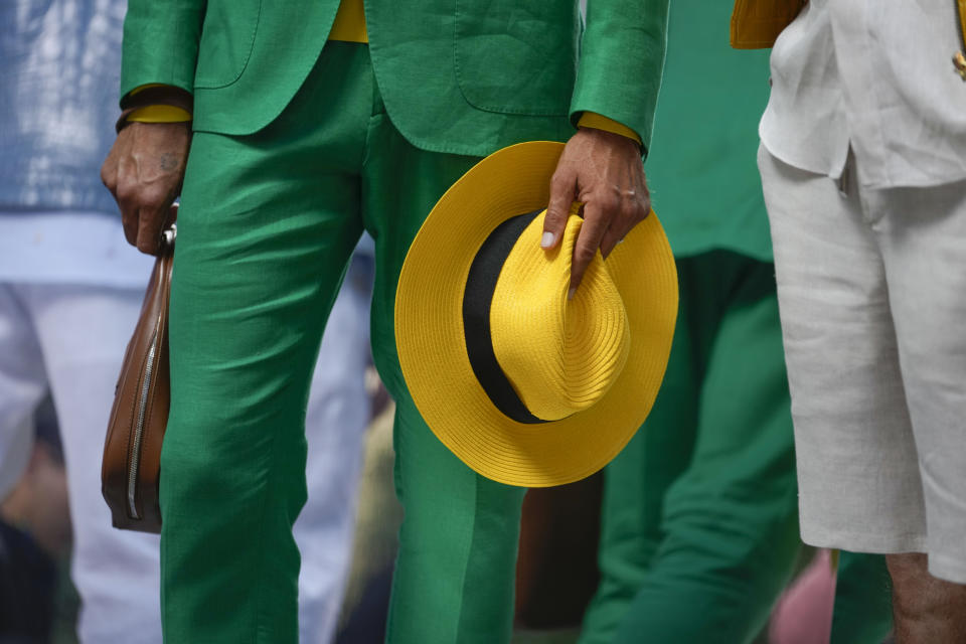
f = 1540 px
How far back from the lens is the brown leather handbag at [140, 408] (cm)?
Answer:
157.8 cm
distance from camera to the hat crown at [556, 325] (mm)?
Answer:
1453 mm
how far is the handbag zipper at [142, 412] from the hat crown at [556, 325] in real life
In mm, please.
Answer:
445 mm
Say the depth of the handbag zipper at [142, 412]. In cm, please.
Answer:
157.7 cm
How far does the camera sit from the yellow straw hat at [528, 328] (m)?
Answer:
1.466 m
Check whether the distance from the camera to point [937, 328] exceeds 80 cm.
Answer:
Yes
